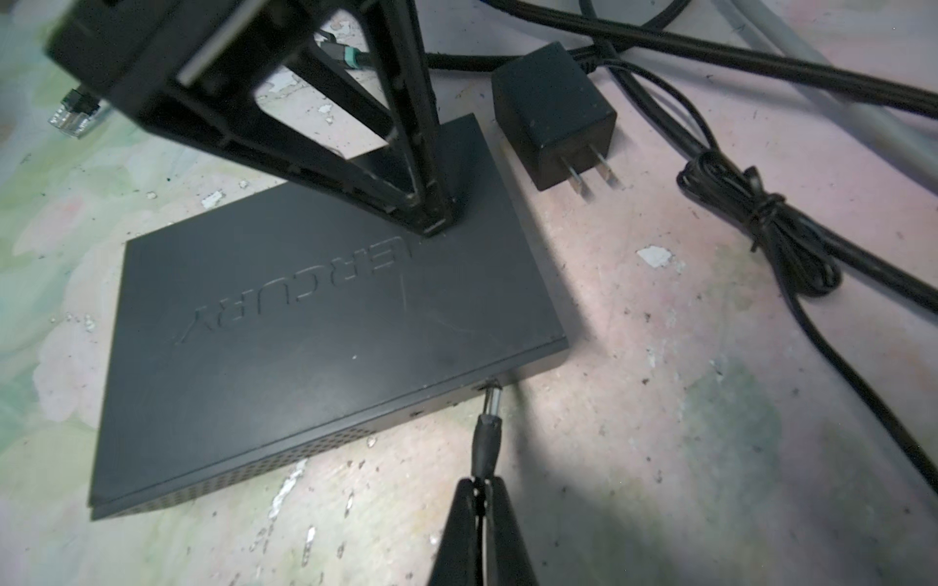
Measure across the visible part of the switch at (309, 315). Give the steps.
Real size ≈ 16.1 cm
Edge pixels: (104, 391), (526, 235)
Size in pixels = √((526 − 104)² + (391 − 235)²) = 450 px
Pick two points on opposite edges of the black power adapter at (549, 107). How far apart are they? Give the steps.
Real size ≈ 5.5 cm
Edge pixels: (519, 57), (588, 169)
Size in pixels = √((588 − 519)² + (169 − 57)²) = 132 px
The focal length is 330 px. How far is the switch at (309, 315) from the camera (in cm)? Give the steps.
Depth = focal length × real size / size in pixels = 330 × 16.1 / 450 = 11.8 cm
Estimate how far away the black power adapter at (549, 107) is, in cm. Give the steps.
Depth = focal length × real size / size in pixels = 330 × 5.5 / 132 = 13.8 cm
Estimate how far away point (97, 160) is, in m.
0.203
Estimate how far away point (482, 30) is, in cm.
19.6
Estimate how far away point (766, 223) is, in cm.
11.6
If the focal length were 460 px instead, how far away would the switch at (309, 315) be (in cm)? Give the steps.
Depth = focal length × real size / size in pixels = 460 × 16.1 / 450 = 16.5 cm
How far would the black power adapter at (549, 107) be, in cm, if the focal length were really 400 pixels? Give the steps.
Depth = focal length × real size / size in pixels = 400 × 5.5 / 132 = 16.7 cm
